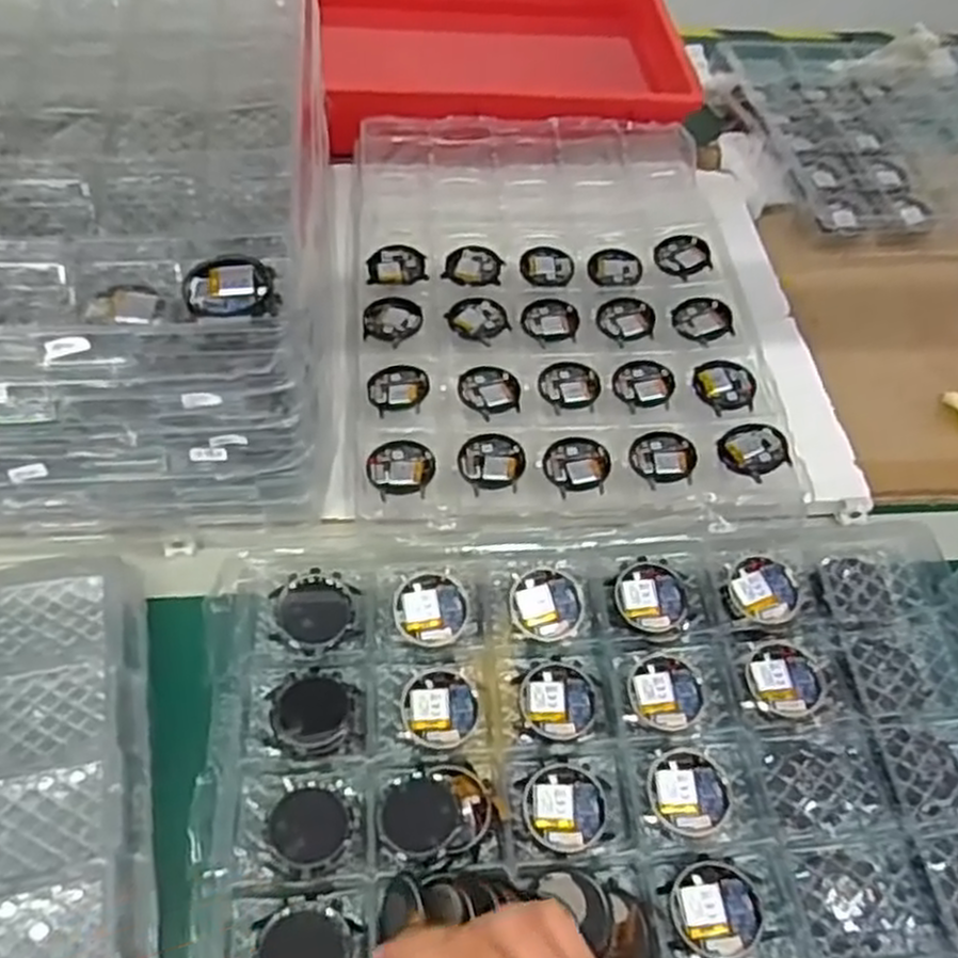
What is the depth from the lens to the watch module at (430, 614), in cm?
50.5
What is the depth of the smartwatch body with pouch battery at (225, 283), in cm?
44.2
